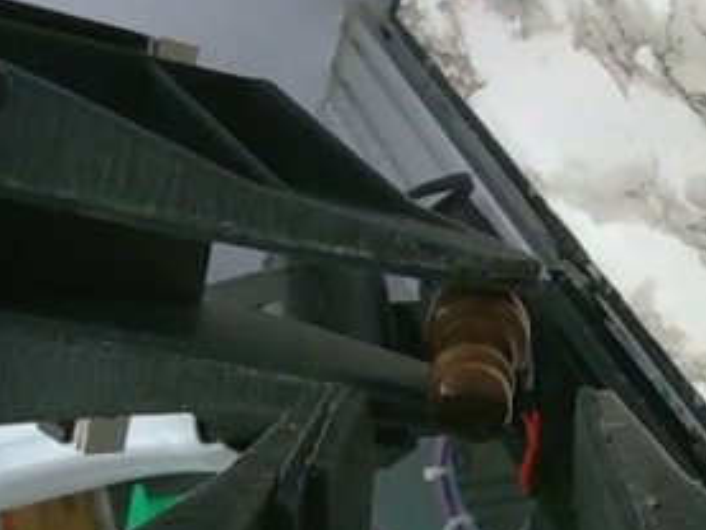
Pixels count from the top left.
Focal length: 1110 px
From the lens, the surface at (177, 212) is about 6.1 inches away.
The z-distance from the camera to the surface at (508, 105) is 21.2 inches.
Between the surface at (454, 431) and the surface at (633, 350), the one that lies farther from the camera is the surface at (633, 350).
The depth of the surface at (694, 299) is 16.1 inches.
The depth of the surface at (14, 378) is 6.3 inches.
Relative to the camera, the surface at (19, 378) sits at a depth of 6.3 inches.
